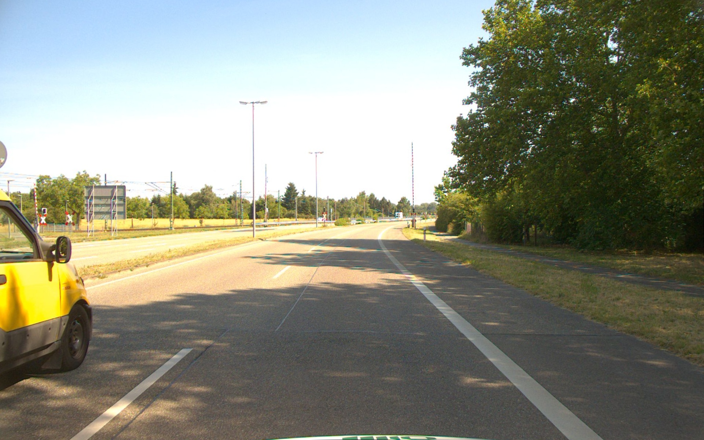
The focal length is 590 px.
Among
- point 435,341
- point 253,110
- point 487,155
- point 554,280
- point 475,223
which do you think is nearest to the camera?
point 435,341

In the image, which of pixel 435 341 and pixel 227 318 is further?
pixel 227 318

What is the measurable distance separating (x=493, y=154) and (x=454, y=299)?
22140 mm

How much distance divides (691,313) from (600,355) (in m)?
4.34

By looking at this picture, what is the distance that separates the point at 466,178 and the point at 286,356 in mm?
28685

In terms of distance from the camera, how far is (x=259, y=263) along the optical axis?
1968 cm

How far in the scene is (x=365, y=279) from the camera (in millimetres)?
14980

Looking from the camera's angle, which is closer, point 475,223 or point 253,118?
point 253,118

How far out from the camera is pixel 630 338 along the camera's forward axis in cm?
772

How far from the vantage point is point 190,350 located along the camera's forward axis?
6.81 m

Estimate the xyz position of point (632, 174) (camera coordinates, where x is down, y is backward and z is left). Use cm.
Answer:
(-198, -2935, -1363)

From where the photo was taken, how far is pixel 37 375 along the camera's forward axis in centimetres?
502

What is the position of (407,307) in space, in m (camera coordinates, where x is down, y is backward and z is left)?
(1.51, -10.33, -0.87)

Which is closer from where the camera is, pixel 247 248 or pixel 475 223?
pixel 247 248

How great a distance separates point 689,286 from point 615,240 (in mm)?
18855

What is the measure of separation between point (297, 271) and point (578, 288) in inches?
299

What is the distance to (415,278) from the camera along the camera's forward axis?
15142mm

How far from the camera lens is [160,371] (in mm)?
5974

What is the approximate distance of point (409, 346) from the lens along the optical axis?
713 cm

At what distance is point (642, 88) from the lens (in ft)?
62.5

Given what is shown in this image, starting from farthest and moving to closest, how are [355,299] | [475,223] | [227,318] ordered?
[475,223], [355,299], [227,318]

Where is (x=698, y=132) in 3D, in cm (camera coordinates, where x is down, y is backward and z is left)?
(-242, -1784, -1027)

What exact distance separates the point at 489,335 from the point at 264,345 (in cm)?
297
